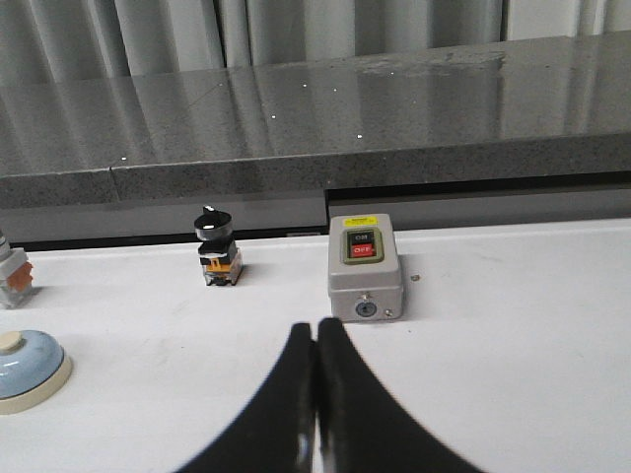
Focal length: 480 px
Q: Let me know the depth of the spot at (454, 393).
[A] 8 centimeters [B] 16 centimeters [C] 32 centimeters [D] 62 centimeters
A: [C] 32 centimeters
Q: Given the spot at (102, 280) and the spot at (29, 438), return the one farther from the camera.
[A] the spot at (29, 438) [B] the spot at (102, 280)
A: [B] the spot at (102, 280)
Q: what is distance between the spot at (14, 229) and the spot at (374, 244)
[A] 28 centimeters [B] 43 centimeters
A: [B] 43 centimeters
Q: Estimate the distance that separates the spot at (483, 165) and the spot at (296, 304).
[A] 6 centimeters [B] 12 centimeters [C] 22 centimeters [D] 3 centimeters
A: [C] 22 centimeters
Q: Which of the two, the spot at (14, 229) or the spot at (374, 244), is further from the camera?
[A] the spot at (14, 229) [B] the spot at (374, 244)
A: [A] the spot at (14, 229)
Q: How far back from the lens is the spot at (296, 304)?
[A] 79 centimeters [B] 43 centimeters [C] 148 centimeters [D] 23 centimeters
A: [B] 43 centimeters
